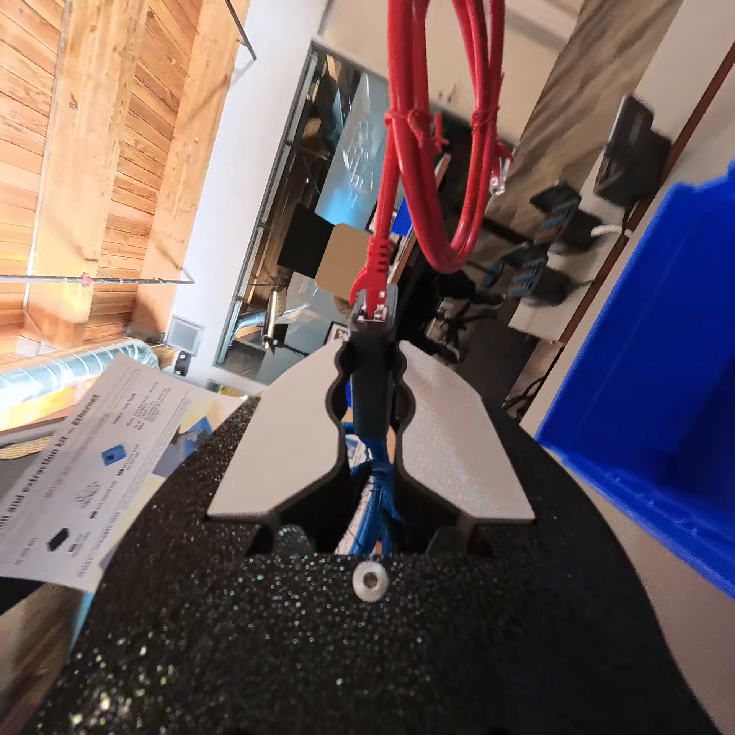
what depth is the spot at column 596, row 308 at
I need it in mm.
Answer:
around 386 millimetres
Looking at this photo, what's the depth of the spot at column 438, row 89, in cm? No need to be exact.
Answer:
around 331 centimetres
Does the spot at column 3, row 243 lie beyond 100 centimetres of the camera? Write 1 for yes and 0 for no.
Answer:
1
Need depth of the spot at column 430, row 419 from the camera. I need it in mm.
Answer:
around 87 millimetres
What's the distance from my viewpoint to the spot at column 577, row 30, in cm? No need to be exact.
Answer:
around 306 centimetres
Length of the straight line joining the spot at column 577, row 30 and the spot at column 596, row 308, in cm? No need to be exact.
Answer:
around 459 centimetres
